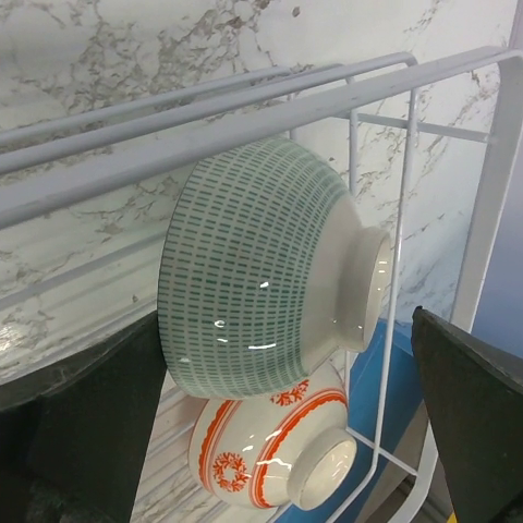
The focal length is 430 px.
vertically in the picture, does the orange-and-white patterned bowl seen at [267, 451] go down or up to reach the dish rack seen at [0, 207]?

up

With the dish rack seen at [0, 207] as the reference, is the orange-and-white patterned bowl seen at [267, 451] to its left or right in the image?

right

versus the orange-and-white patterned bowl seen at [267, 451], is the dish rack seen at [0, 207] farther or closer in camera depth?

closer

